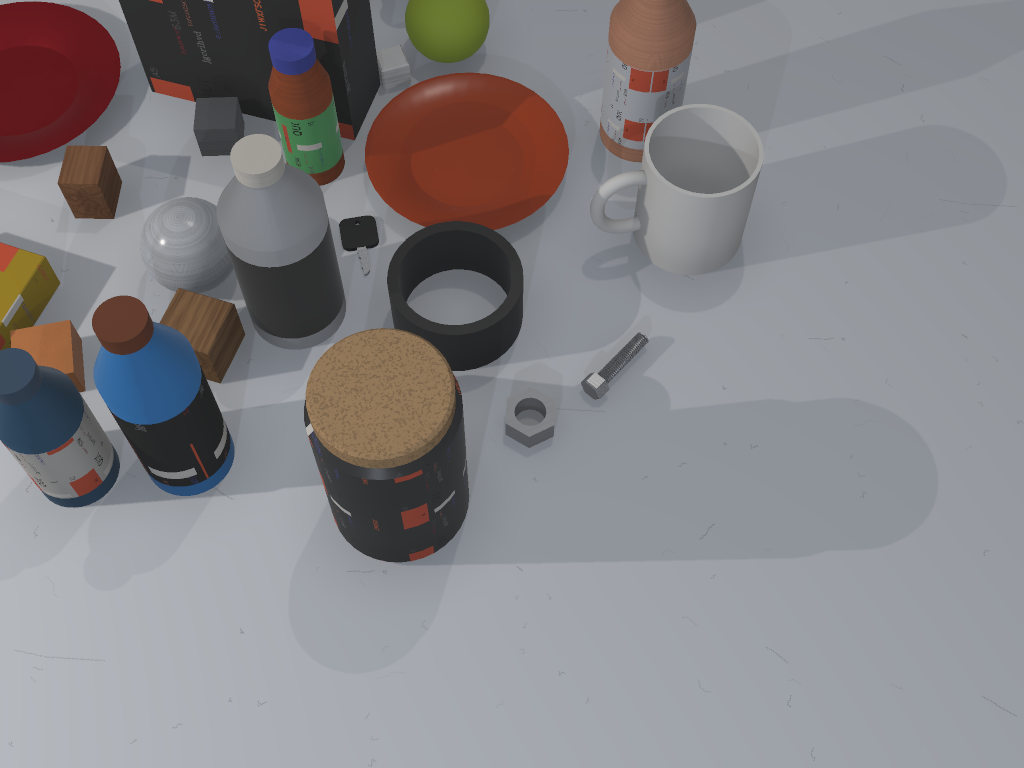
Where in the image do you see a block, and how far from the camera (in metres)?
[207,329], 0.831 metres

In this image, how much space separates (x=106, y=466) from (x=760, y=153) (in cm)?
47.2

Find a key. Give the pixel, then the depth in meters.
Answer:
(359, 237), 0.912 meters

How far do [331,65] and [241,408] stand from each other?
0.823ft

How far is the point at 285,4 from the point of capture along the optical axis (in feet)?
2.789

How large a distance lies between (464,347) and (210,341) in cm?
16.6

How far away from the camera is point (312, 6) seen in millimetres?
844

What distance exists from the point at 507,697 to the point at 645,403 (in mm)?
220

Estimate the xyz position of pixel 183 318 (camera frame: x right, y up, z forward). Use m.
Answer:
(-0.217, 0.043, 0.835)

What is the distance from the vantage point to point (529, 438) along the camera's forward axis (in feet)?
2.697

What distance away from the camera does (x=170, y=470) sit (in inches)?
30.83

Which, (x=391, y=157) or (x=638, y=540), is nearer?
(x=638, y=540)

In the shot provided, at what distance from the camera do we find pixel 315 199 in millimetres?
777

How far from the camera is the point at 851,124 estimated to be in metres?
0.967

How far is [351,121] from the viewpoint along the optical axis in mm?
939

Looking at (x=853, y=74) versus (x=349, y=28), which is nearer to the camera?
(x=349, y=28)

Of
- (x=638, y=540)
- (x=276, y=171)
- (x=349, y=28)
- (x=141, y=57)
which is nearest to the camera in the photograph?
(x=276, y=171)

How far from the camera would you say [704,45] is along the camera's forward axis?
3.301 ft

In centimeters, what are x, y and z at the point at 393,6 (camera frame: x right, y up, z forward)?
(-9.6, 30.7, 102.6)
